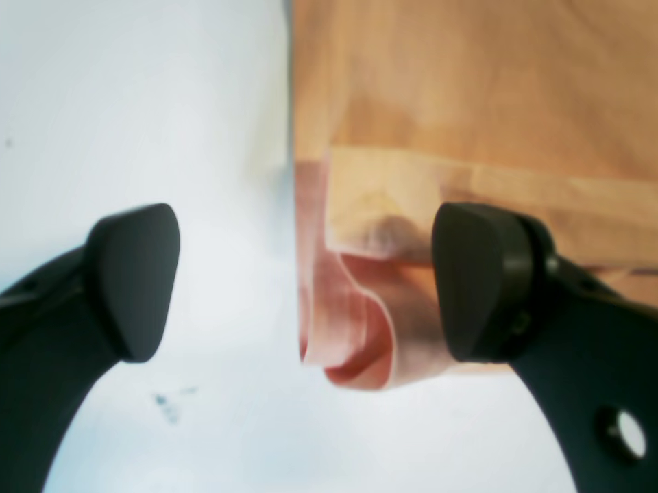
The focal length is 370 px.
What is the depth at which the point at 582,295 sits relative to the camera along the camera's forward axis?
0.209 feet

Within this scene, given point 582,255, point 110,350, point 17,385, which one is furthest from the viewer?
point 582,255

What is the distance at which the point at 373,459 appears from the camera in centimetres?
14.6

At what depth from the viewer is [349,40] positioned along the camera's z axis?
0.144 meters

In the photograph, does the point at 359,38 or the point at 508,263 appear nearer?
the point at 508,263

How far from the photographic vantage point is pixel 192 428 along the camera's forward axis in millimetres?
147

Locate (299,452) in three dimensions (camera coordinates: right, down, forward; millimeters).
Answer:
(-12, 82, 147)

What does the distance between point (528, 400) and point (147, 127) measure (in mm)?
183

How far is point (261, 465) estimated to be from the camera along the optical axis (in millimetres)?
147

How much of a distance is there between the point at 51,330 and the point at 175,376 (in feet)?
0.311

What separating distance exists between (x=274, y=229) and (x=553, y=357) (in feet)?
0.333

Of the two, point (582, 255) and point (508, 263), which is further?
point (582, 255)

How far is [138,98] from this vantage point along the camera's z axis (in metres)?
0.144

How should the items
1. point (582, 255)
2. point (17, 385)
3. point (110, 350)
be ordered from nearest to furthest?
point (17, 385) < point (110, 350) < point (582, 255)

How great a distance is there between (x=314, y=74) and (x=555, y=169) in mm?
92

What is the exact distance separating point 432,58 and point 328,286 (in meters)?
0.093

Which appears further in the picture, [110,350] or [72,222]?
[72,222]

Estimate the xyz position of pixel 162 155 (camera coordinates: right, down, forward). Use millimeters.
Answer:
(-66, -36, 145)

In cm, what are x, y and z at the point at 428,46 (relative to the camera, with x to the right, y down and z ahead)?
(3.7, -7.6, 14.3)

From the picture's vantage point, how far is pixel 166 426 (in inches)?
5.78

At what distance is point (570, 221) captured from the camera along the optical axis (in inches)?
4.80

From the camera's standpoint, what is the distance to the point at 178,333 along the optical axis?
14.6 centimetres
